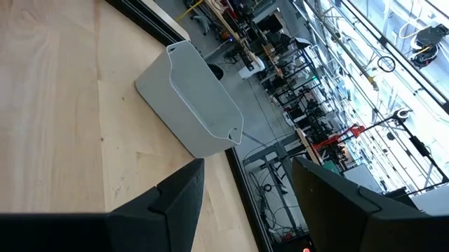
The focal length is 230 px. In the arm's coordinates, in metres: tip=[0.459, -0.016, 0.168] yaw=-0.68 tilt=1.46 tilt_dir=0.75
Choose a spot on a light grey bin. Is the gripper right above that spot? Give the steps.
Light grey bin: pixel (197, 102)
Where the gripper would land: below the picture
Gap right in the picture ≈ 0.057 m
Gap up in the picture ≈ 0.362 m
Picture right, in the arm's axes = (cos(yaw), sin(yaw)) = (cos(-0.68), sin(-0.68)) = (0.778, -0.629)
Picture up, in the arm's axes = (-sin(yaw), cos(yaw)) = (0.629, 0.778)
Move = gap right × picture right + gap up × picture up = 0.057 × (0.778, -0.629) + 0.362 × (0.629, 0.778) = (0.272, 0.246) m
Target = tip + move = (0.459, -0.016) + (0.272, 0.246) = (0.731, 0.230) m
Length of the move = √(0.272² + 0.246²) = 0.367 m
Lined up (within 0.02 m)? 0.367 ≥ 0.02, so no
